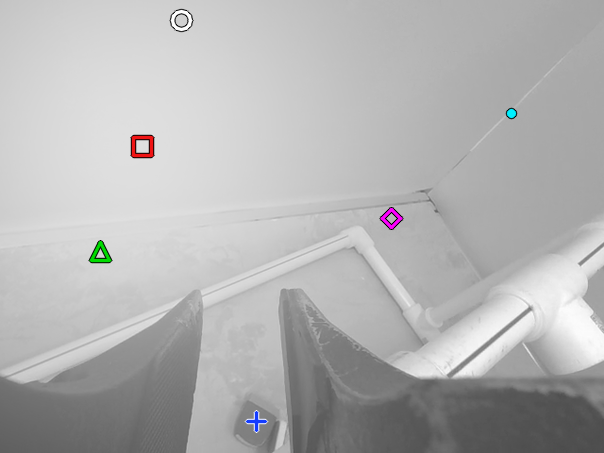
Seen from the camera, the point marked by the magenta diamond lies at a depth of 85.3 centimetres.
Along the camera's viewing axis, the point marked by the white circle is 38.3 centimetres out.
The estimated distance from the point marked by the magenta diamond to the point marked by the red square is 53.2 centimetres.
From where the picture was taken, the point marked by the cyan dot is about 83.4 centimetres away.
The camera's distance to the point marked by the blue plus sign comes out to 48.3 centimetres.
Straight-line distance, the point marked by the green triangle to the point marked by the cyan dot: 79.7 centimetres.
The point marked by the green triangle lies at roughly 54.1 centimetres from the camera.
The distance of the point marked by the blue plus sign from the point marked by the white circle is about 44.9 centimetres.
